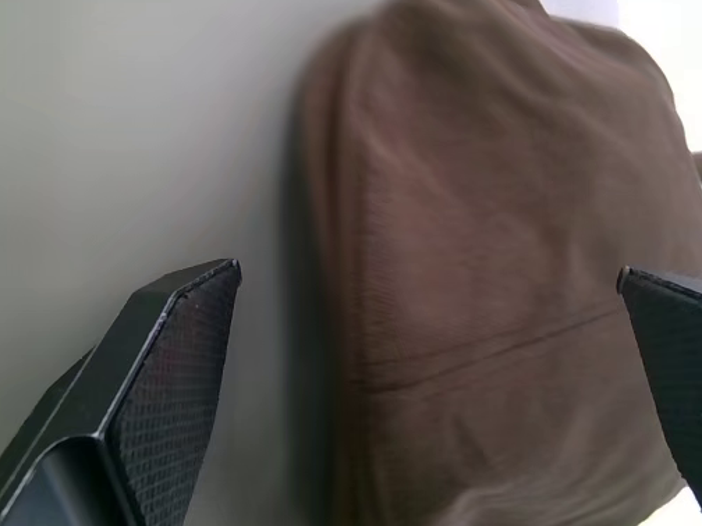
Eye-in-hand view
In camera coordinates, the spot at [346, 295] has a depth of 9.9 cm.
The distance from the camera to the spot at [621, 486] is 16.1 cm.
Of the spot at [318, 169] and the spot at [52, 277], the more remote from the camera is the spot at [318, 169].
The z-distance from the camera to the spot at [332, 182] is 10.2 cm.
In camera coordinates, the spot at [279, 99] has a depth of 12.3 cm.
